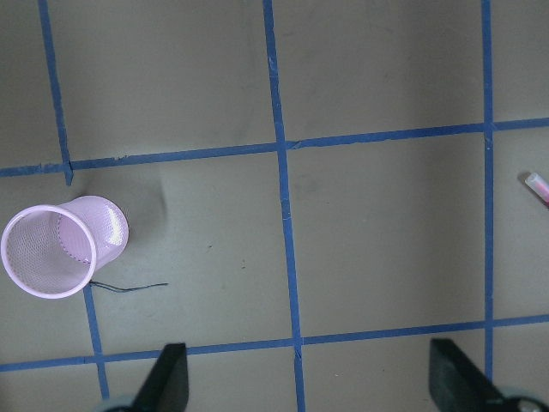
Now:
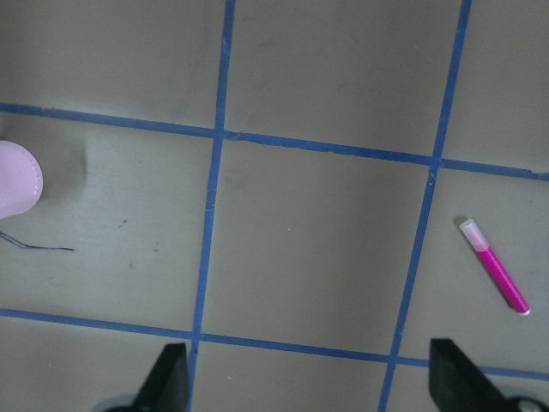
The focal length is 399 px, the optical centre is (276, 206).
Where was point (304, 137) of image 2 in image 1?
[361, 131]
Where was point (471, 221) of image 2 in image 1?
[535, 175]
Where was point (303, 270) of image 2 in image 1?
[385, 257]
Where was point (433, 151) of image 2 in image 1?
[484, 117]
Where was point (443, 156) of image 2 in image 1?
[494, 120]
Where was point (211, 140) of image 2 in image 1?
[275, 153]
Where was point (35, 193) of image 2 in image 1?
[123, 238]
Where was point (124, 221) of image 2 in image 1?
[209, 246]
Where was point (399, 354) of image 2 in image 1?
[494, 318]
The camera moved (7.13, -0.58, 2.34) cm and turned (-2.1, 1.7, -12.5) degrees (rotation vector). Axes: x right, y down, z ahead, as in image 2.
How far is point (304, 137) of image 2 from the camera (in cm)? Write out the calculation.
In image 1: (361, 131)
Lens distortion: small
Without the rotation = (361, 131) rotated by (2.1, -1.7, 12.5) degrees = (365, 135)
Disparity in x = 365 − 304 = 61 px
Pixels from centre = 365 − 276 = 89 px
Depth = (focal length × move right − pixels from centre × move ahead) ÷ disparity = (399 × 7.13 − 89 × 2.34) ÷ 61 = (2844.87 − 208.26) ÷ 61 = 2636.61 ÷ 61 = 43.2 cm
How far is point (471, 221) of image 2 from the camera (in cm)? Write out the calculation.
In image 1: (535, 175)
Lens distortion: small
Without the rotation = (535, 175) rotated by (2.1, -1.7, 12.5) degrees = (521, 216)
Disparity in x = 521 − 471 = 50 px
Pixels from centre = 521 − 276 = 245 px
Depth = (focal length × move right − pixels from centre × move ahead) ÷ disparity = (399 × 7.13 − 245 × 2.34) ÷ 50 = (2844.87 − 573.3) ÷ 50 = 2271.57 ÷ 50 = 45.4 cm
